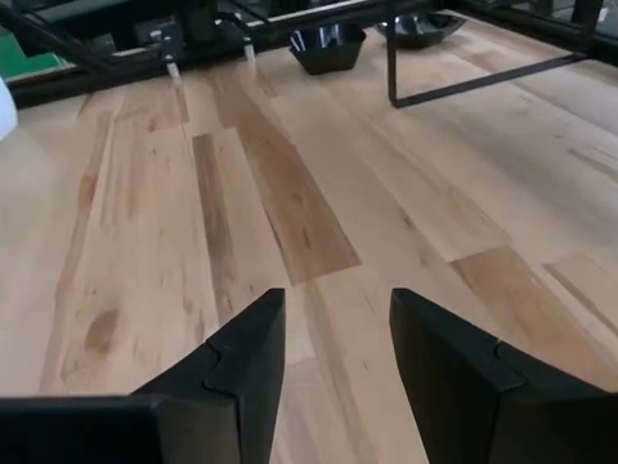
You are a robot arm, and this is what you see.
Which has the lower depth value, the spot at column 120, row 295 or the spot at column 61, row 89?
spot at column 120, row 295
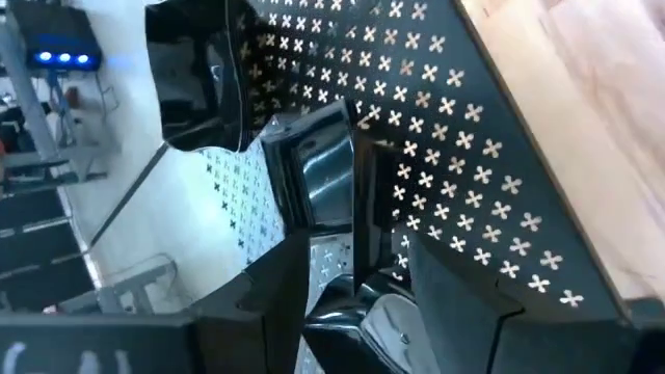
Which has the lower depth value, the black perforated stand @ column 488, row 197 or the glossy black square mini plate @ column 323, row 177?
black perforated stand
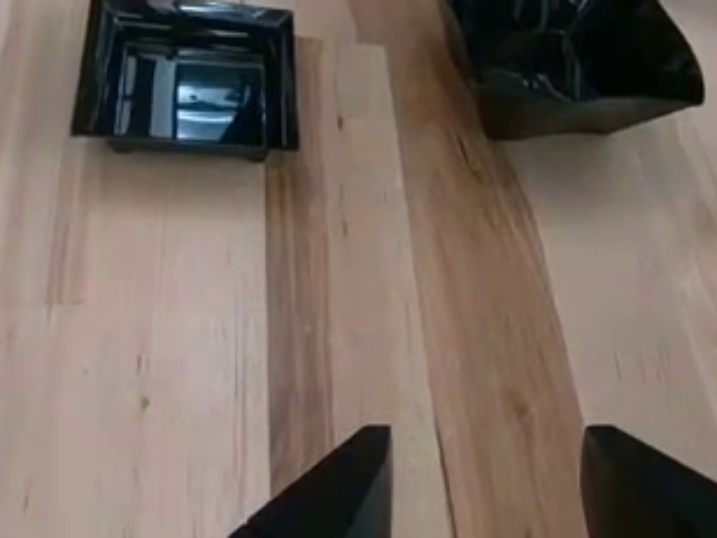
Which has the lower depth value, the spot at column 91, row 143 or the deep plate @ column 562, row 22?
spot at column 91, row 143
